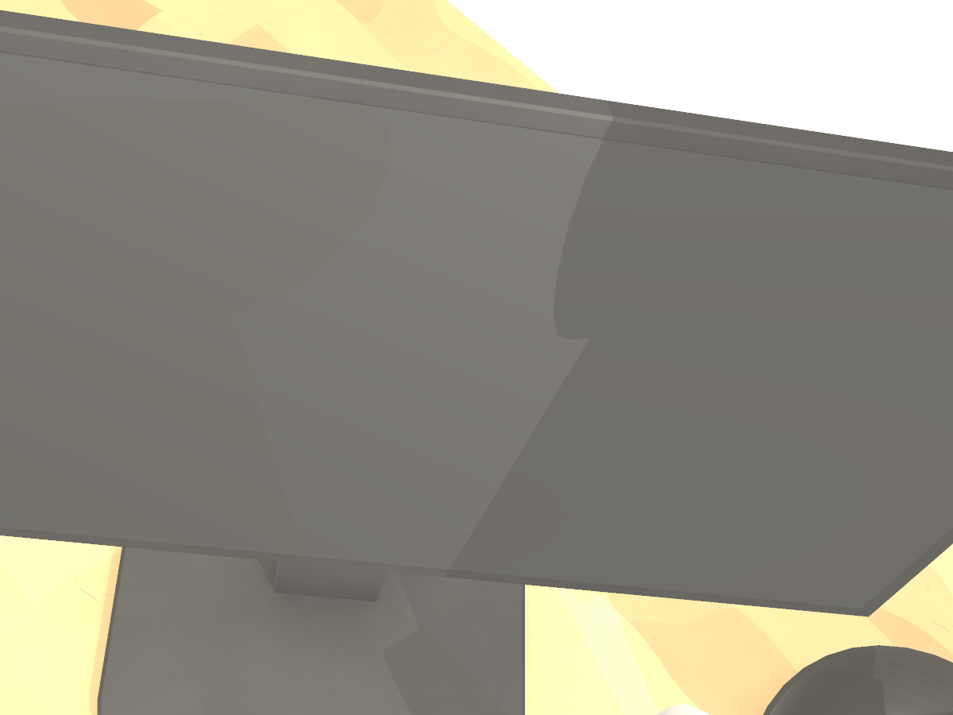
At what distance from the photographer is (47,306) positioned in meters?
0.511

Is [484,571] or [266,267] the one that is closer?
[266,267]

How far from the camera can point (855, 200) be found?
1.483ft

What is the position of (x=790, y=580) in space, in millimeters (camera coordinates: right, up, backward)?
(157, -111, -708)

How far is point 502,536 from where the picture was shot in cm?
67.0

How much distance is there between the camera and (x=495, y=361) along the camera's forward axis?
0.537 metres

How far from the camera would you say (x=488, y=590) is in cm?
78.2

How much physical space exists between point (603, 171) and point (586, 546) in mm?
279

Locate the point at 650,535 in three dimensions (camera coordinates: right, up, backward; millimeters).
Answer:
(81, -84, -666)

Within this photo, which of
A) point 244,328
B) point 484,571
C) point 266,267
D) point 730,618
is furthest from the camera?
point 730,618

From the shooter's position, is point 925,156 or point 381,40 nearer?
point 925,156

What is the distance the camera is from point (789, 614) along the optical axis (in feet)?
2.698

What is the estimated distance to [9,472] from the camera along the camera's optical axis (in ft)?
2.041

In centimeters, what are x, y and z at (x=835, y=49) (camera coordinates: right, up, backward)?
(56.7, 48.6, -224.0)

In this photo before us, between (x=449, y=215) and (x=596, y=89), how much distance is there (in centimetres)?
167.9

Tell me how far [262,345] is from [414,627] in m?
0.280

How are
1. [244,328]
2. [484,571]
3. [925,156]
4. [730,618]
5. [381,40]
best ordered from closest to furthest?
[925,156], [244,328], [484,571], [730,618], [381,40]

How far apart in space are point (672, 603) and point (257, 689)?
24.1 cm

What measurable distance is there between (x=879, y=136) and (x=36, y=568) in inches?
67.00

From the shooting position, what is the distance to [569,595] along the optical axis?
80.2 centimetres

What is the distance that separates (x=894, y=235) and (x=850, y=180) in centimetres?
3.5

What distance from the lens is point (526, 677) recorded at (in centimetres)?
77.1
